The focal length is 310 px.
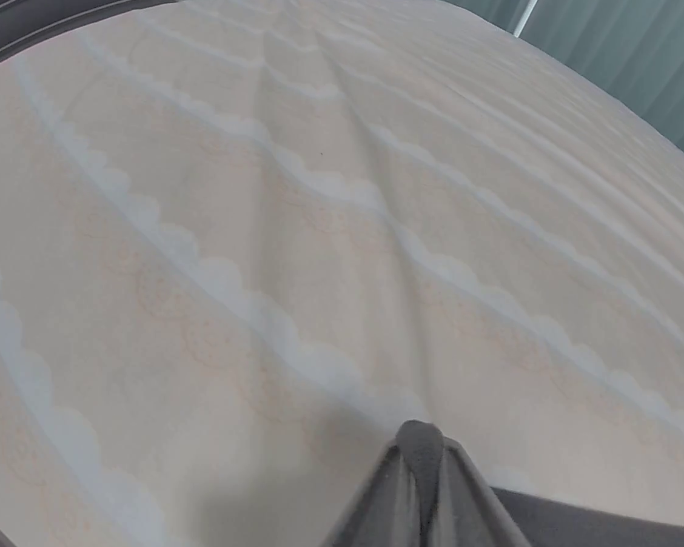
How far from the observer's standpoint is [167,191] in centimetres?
14.9

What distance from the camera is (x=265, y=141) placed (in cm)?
17.7

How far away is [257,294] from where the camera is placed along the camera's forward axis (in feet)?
0.405

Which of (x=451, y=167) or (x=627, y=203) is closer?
(x=451, y=167)

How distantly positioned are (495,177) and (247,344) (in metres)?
0.190

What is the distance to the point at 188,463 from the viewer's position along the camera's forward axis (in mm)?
87

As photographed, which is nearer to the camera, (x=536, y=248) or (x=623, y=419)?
(x=623, y=419)

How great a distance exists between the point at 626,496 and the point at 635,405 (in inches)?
1.98

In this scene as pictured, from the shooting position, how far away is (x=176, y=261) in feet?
0.420

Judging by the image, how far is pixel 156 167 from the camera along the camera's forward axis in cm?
15.8

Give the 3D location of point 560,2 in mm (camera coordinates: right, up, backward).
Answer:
(762, 1080, -777)

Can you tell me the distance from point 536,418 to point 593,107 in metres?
0.689

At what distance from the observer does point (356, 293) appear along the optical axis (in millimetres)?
129

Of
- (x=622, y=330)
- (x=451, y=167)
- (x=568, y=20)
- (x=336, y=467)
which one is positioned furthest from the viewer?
(x=568, y=20)

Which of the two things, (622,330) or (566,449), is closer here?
(566,449)

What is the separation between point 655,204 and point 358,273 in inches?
15.44

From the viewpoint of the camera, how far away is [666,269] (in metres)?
0.180

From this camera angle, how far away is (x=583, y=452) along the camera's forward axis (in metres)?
0.095

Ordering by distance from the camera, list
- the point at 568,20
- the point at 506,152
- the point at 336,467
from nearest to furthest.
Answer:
the point at 336,467, the point at 506,152, the point at 568,20

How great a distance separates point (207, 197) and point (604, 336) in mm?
221

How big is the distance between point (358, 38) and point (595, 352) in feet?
1.343

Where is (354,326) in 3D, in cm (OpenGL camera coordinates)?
(0.4, -2.0, -12.1)

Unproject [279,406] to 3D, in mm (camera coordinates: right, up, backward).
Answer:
(-22, -43, -102)
